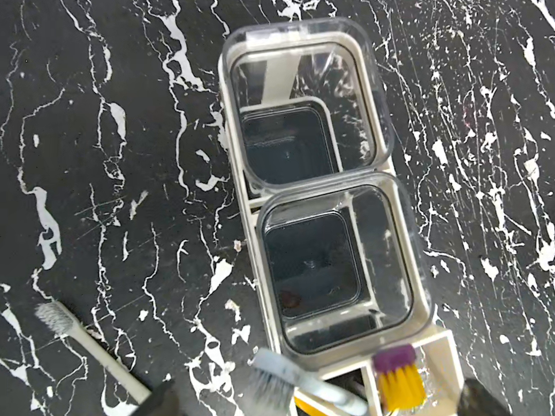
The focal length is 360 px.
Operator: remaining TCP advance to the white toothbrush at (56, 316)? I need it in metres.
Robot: 0.104 meters
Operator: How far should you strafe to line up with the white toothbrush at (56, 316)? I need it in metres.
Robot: 0.163 meters left
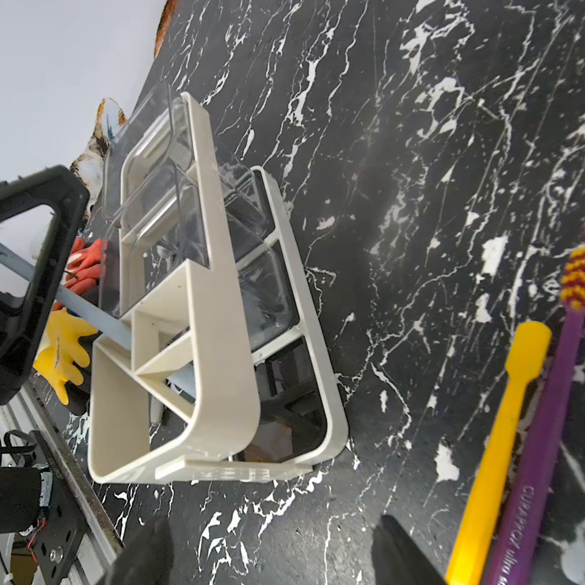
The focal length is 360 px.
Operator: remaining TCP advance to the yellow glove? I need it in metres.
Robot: 0.310 meters
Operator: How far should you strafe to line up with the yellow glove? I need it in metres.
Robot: 0.252 meters left
